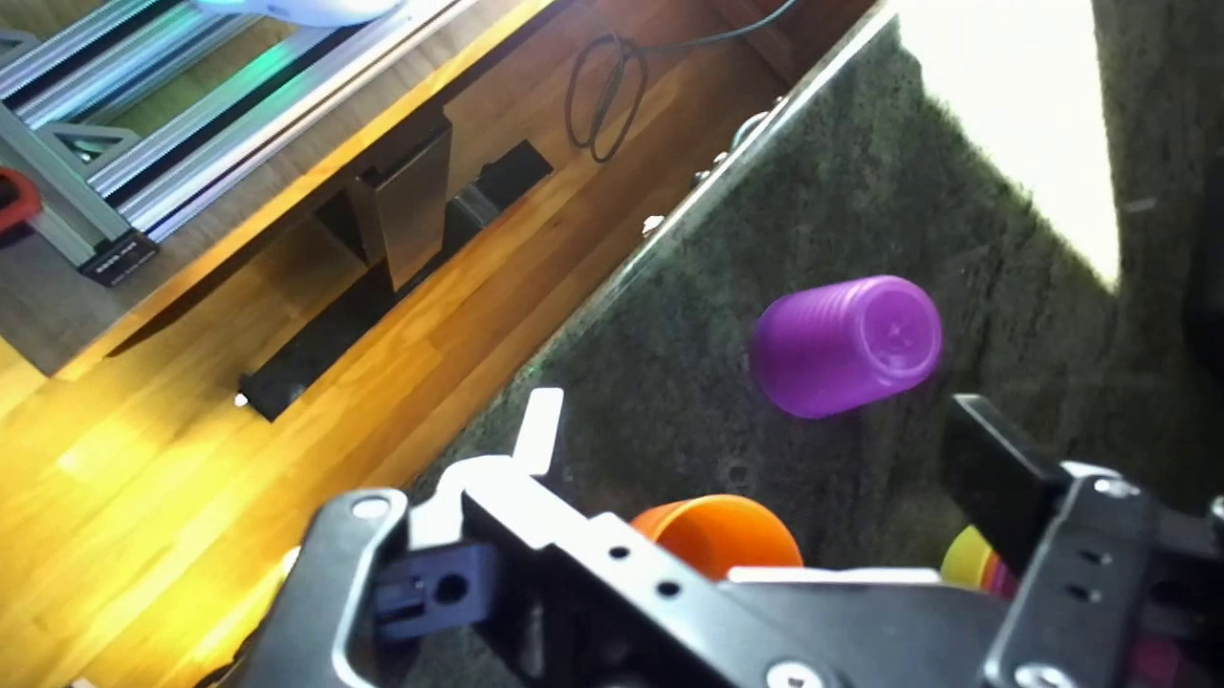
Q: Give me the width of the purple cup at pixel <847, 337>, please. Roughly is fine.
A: about 6 centimeters
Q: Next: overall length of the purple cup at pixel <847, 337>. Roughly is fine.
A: about 10 centimeters
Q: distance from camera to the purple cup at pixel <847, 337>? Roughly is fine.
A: about 34 centimeters
